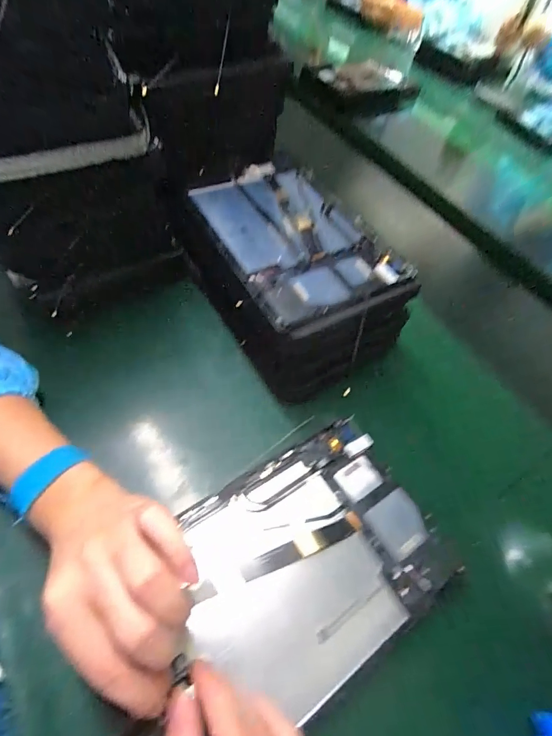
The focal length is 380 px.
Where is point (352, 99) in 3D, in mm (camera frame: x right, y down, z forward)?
(174, -610, 869)

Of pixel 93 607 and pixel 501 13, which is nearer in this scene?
pixel 93 607

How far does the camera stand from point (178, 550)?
0.600 ft

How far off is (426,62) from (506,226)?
54.9cm

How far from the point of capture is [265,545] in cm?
27.9

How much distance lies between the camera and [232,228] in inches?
14.44

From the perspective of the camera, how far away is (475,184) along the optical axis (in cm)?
122.9

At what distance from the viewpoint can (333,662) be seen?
0.801 feet

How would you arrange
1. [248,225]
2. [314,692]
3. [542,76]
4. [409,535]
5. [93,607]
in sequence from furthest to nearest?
[542,76] → [248,225] → [409,535] → [314,692] → [93,607]

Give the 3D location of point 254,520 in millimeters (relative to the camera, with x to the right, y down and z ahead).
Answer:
(-16, 114, 287)

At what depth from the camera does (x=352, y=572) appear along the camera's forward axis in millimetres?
276

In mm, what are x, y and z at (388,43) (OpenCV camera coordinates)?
(323, -933, 1100)

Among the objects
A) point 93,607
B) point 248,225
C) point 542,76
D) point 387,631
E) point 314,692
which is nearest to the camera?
point 93,607

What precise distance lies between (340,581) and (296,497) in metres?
0.07

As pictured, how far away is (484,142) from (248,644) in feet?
4.34

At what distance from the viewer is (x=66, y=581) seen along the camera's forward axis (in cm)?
18.6

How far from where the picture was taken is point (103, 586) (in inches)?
7.04

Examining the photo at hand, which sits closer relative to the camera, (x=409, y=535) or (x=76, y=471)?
(x=76, y=471)

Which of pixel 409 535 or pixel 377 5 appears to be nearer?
pixel 409 535

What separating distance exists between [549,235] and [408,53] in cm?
68.8

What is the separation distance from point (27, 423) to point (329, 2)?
1.59 m

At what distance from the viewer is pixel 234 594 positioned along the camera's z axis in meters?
0.26

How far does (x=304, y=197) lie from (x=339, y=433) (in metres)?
0.25
